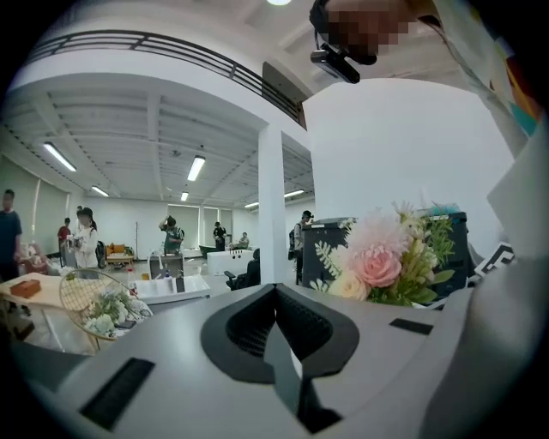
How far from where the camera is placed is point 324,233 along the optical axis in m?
1.107

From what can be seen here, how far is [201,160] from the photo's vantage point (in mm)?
2058

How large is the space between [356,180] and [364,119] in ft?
3.380

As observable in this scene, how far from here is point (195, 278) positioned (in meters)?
1.173

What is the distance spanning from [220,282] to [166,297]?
261.0 centimetres

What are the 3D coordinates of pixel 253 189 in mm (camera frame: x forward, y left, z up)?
(4707, 778, 1195)

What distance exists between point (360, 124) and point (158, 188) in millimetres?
5502

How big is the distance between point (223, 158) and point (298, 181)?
2426mm

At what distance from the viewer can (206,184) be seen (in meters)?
4.038

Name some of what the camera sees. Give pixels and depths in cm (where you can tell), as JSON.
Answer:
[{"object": "dark cabinet", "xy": [314, 265], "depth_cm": 116.9}, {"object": "flowers", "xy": [387, 262]}]

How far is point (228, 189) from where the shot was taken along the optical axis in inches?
175.38

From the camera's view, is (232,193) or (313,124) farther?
(232,193)

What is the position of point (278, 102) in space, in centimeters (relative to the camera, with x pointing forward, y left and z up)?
(196.8, -7.7, 227.9)

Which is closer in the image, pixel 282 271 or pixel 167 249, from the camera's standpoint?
pixel 282 271

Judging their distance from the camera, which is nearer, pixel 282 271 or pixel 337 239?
pixel 337 239

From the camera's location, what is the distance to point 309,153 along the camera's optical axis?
2183 mm

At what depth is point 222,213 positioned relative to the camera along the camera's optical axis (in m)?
5.223

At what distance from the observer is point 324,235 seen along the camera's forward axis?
3.632 feet
